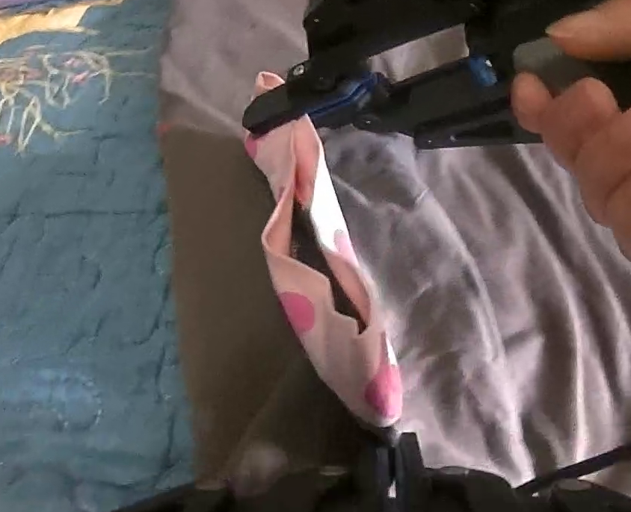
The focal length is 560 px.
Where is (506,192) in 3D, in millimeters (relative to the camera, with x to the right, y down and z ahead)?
(115, -40, 323)

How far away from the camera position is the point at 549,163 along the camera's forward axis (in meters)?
0.36

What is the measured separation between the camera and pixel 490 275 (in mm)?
277

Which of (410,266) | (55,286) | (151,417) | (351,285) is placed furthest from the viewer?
(410,266)

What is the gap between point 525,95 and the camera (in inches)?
5.84

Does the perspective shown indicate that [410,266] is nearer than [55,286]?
No

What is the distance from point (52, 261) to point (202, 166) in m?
0.08

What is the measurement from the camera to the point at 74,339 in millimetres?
206

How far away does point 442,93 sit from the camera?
208 mm

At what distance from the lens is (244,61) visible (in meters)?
0.32

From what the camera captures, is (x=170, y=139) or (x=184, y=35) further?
(x=184, y=35)

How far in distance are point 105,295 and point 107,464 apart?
7.3cm

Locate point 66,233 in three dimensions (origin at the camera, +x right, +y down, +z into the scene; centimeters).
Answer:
(-11.5, -1.2, 23.7)

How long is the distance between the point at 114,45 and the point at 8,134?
103mm

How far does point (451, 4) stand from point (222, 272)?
0.13 meters

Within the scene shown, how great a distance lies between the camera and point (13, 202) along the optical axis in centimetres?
24.2

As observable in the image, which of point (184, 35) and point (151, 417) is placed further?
point (184, 35)

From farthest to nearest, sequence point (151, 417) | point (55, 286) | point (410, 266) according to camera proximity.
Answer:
1. point (410, 266)
2. point (55, 286)
3. point (151, 417)

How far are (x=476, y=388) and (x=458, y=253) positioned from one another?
0.07 metres

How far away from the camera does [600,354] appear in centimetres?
26.6

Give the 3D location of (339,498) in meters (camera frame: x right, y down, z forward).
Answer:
(0.004, 0.044, 0.094)

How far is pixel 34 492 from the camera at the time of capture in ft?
0.54

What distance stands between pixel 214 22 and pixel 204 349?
0.22m
